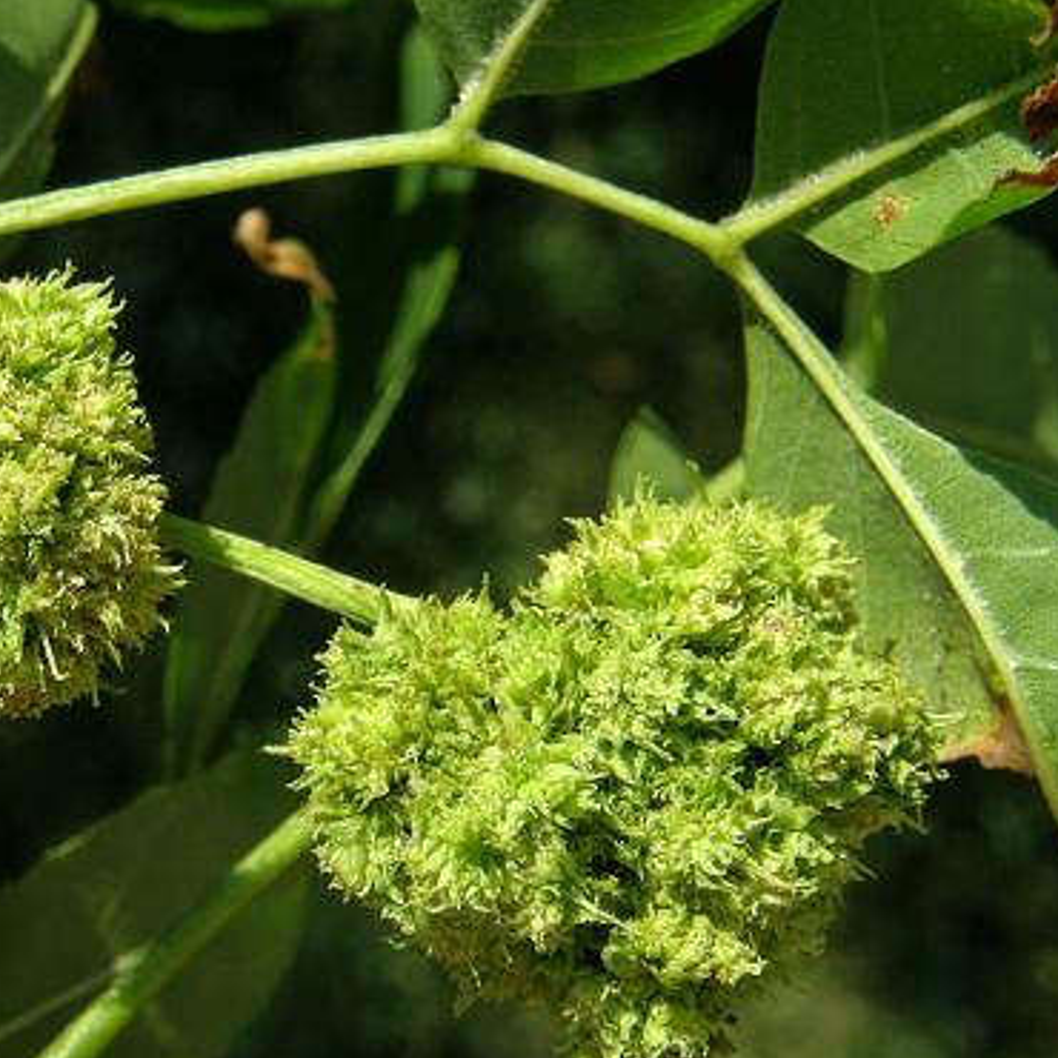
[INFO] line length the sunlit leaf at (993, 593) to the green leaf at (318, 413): 4 cm
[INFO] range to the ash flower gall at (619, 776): 13 cm
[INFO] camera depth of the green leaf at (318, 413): 16 cm
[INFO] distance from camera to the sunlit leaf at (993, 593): 14 cm
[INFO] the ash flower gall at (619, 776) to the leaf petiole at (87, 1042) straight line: 3 cm
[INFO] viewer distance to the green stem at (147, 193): 13 cm
